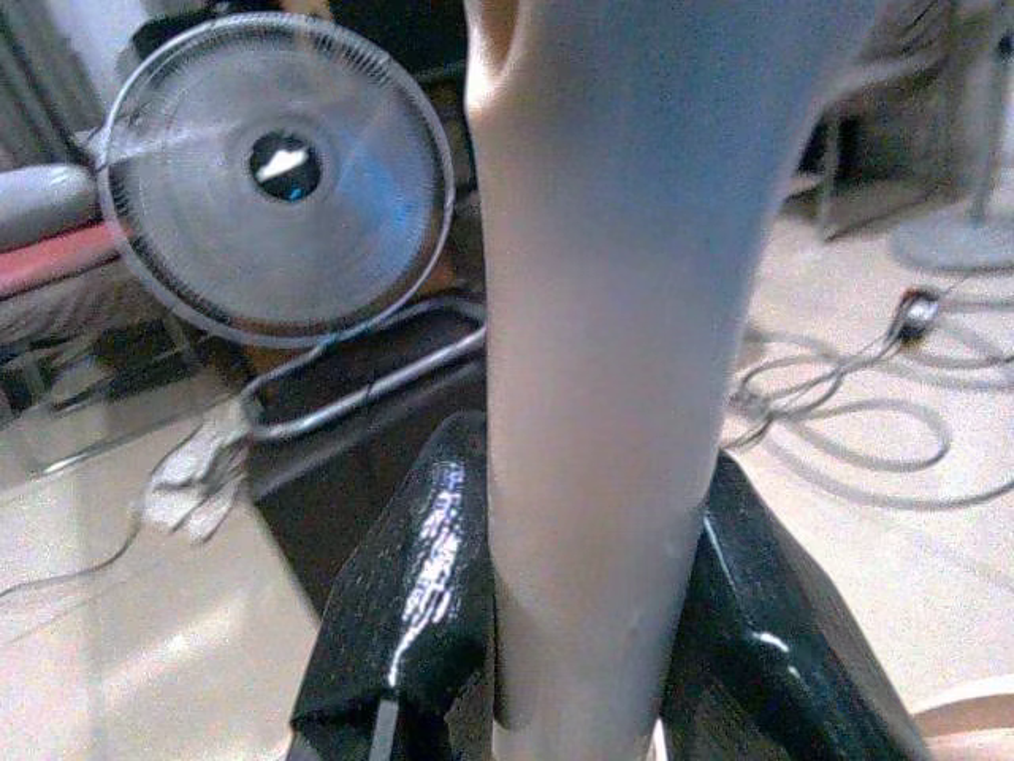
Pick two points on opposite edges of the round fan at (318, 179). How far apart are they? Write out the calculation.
True span ≈ 43.3 cm
Endpoints: (100, 179), (452, 179)
Span in the image = 452 − 100 = 352 px
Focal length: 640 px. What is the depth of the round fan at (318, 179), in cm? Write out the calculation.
Depth = focal length × true span ÷ span in the image = 640 × 43.3 ÷ 352 = 78.7 cm
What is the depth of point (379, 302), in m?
0.884
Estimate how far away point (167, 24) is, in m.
1.058
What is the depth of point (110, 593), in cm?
108.3
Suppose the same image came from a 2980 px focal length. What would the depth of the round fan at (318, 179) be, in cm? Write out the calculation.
Depth = focal length × true span ÷ span in the image = 2980 × 43.3 ÷ 352 = 366.6 cm
